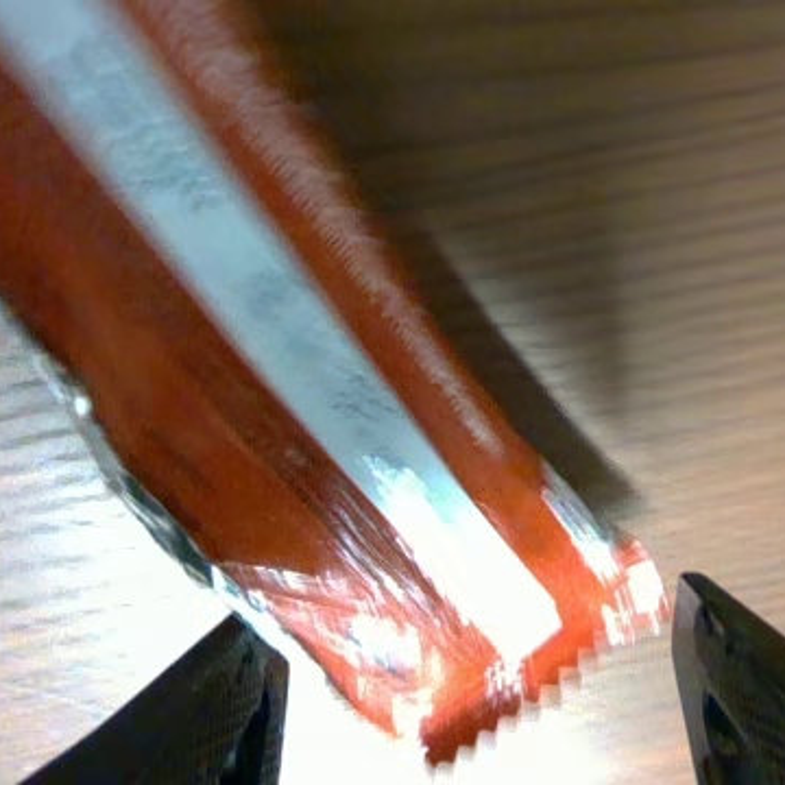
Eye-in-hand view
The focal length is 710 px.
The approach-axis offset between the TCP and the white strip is 0.5 centimetres.
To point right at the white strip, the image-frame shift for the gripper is up.
